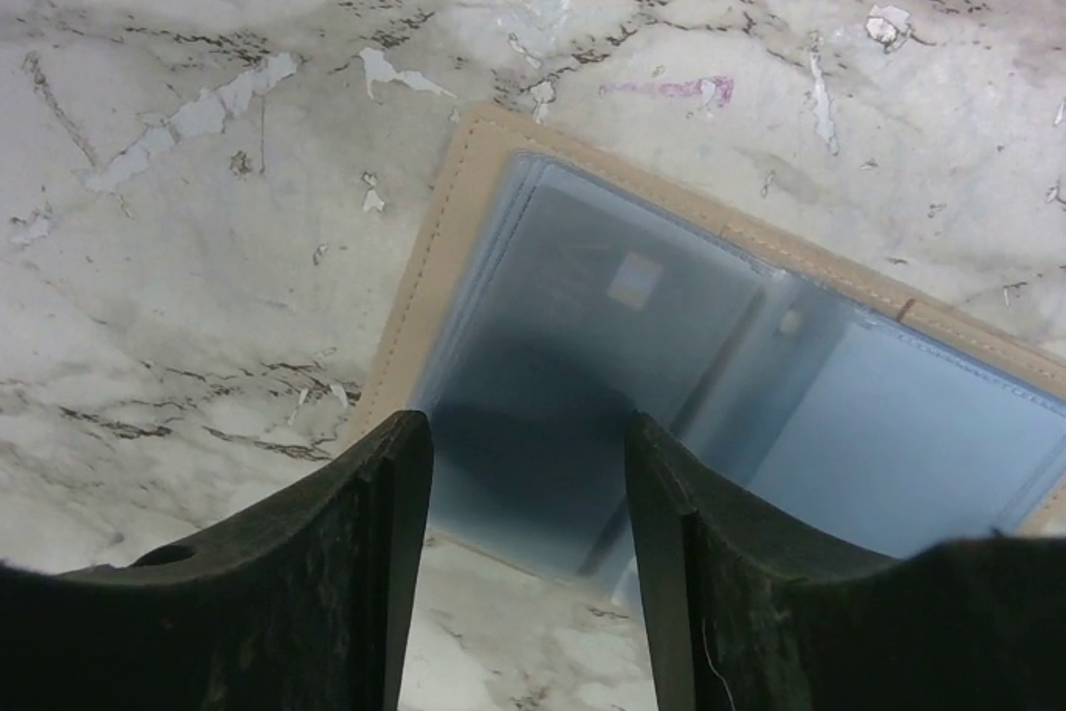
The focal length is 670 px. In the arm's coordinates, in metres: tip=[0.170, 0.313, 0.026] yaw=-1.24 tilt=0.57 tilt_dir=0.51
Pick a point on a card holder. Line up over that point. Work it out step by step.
Card holder: at (601, 301)
Where the gripper would land: (534, 404)
Gap right in the image ≈ 0.015 m
Gap up in the image ≈ 0.026 m
Image right, in the arm's axes = (cos(yaw), sin(yaw)) = (cos(-1.24), sin(-1.24)) = (0.325, -0.946)
Image up, in the arm's axes = (-sin(yaw), cos(yaw)) = (0.946, 0.325)
Move = gap right · image right + gap up · image up = 0.015 · (0.325, -0.946) + 0.026 · (0.946, 0.325) = (0.029, -0.006) m
New position = tip + move = (0.170, 0.313) + (0.029, -0.006) = (0.199, 0.307) m
Distance to move = √(0.029² + (-0.006)²) = 0.030 m
Lined up to begin with (within 0.02 m)? 0.030 ≥ 0.02, so no
